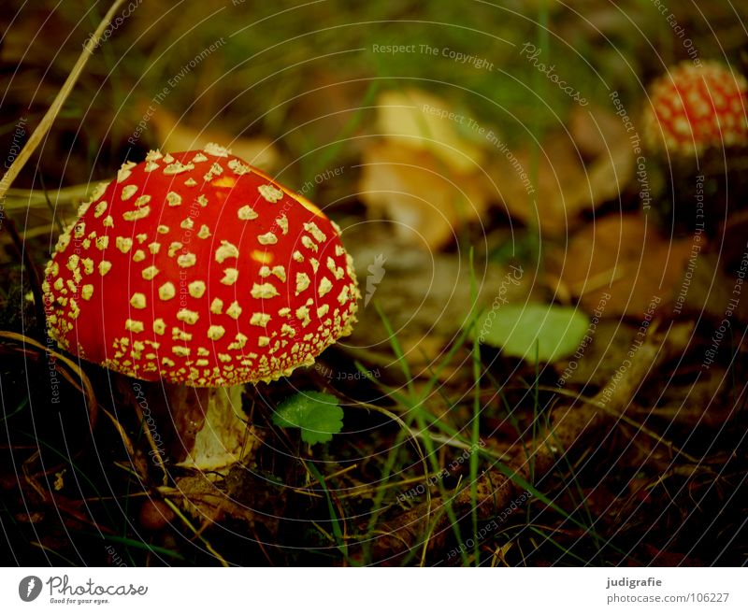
(1) dist the green leaf on ground at column 533, row 331 to the dry brown leaf at column 621, row 265?
Solution: approximately 0.051 metres
(2) Which sits further from the lens, the dry stick at column 522, row 461 or the fly agaric mushroom at column 200, row 284?
Solution: the dry stick
(3) Checking: how far is the fly agaric mushroom at column 200, row 284 from the mushroom stem at column 209, row 425?
Solution: approximately 0.056 metres
